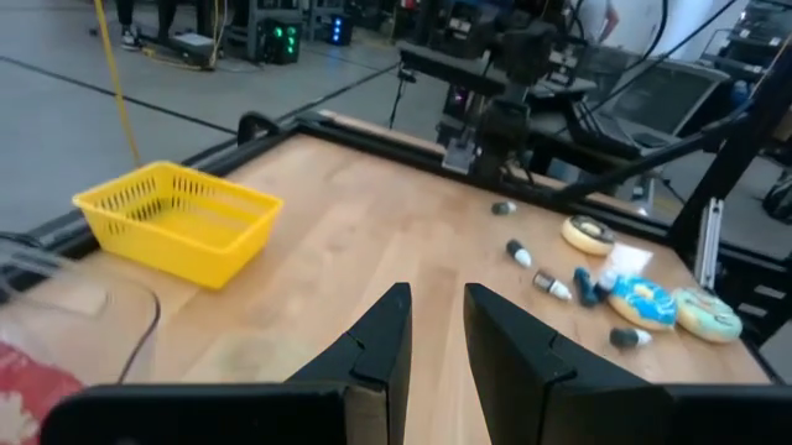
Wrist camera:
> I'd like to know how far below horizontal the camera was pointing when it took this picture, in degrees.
30°.
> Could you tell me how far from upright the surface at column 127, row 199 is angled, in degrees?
12°.
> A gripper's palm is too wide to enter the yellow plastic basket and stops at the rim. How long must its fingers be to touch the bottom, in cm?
5.4 cm.
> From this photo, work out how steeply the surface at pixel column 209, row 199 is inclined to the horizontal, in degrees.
82°.
